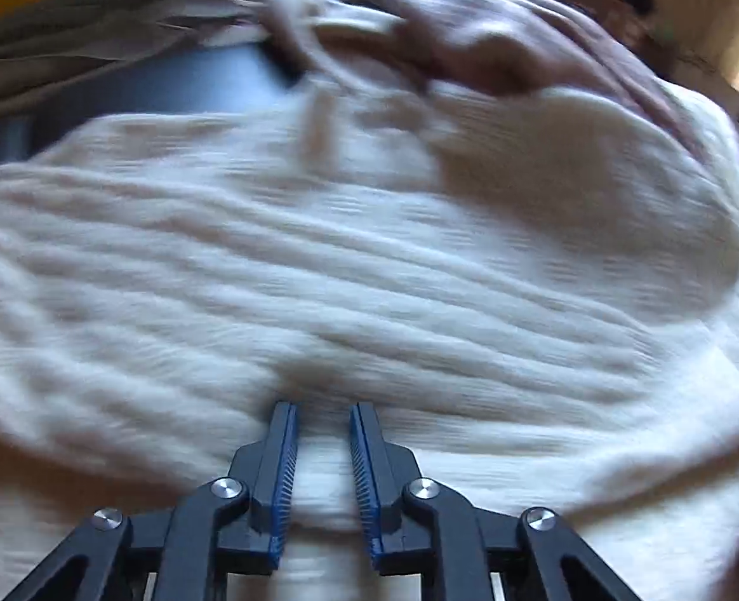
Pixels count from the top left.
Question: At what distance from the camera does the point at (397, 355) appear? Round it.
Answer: It's 12 cm away.

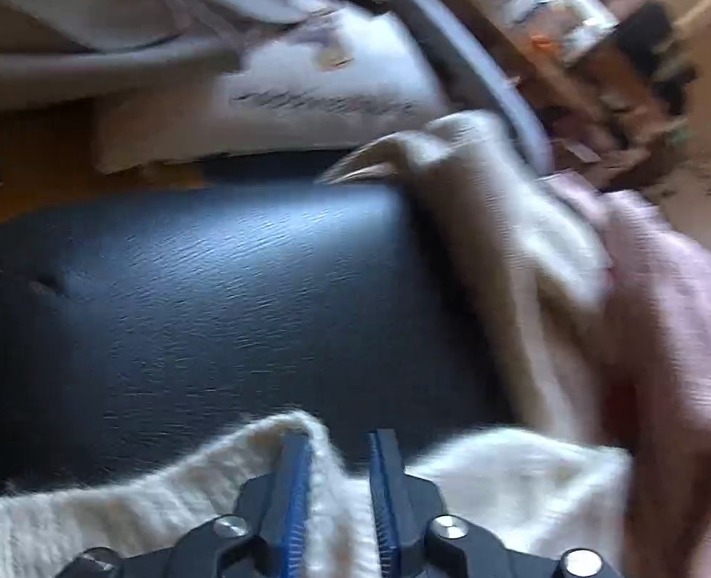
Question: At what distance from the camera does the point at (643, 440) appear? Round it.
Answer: It's 23 cm away.

